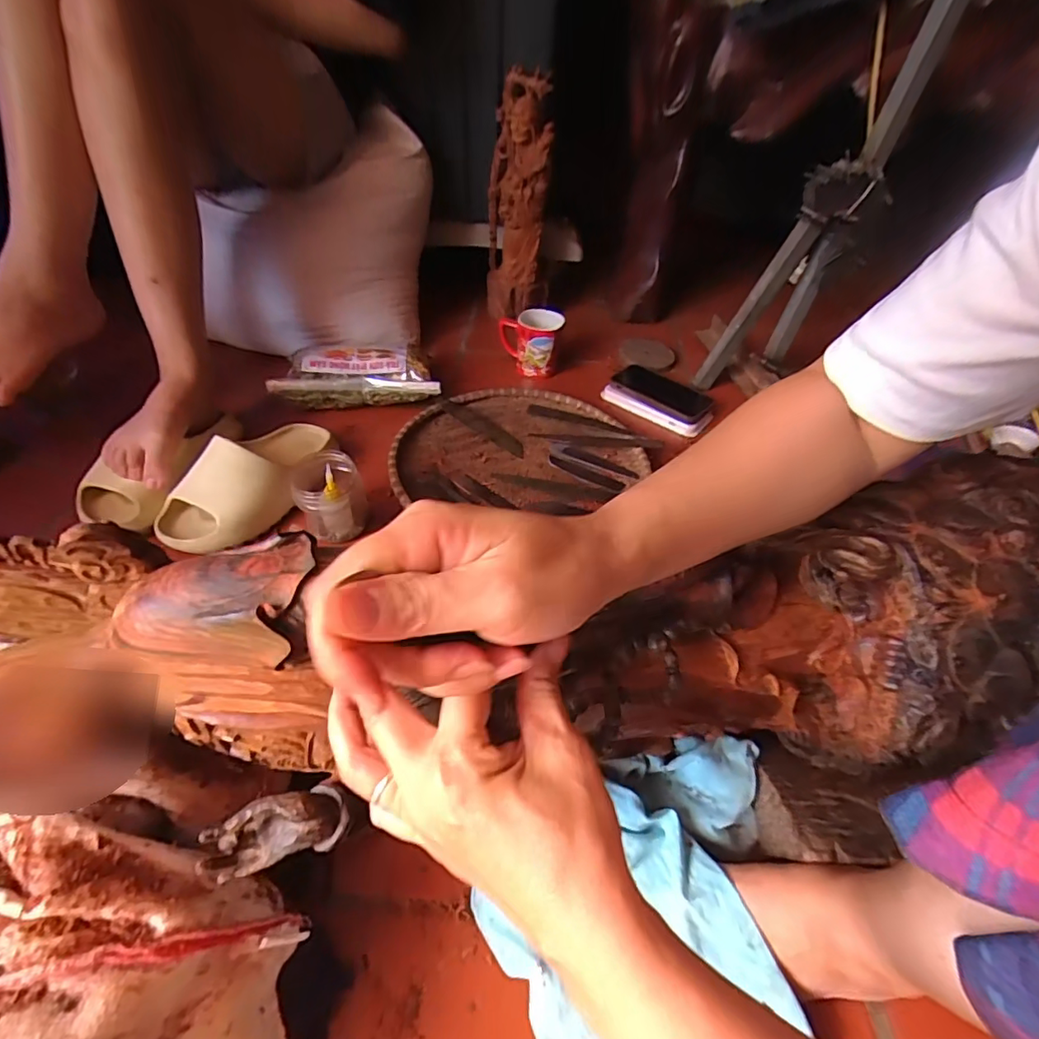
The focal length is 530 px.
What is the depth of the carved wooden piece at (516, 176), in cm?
92.4
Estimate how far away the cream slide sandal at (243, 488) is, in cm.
62.8
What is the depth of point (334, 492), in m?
0.57
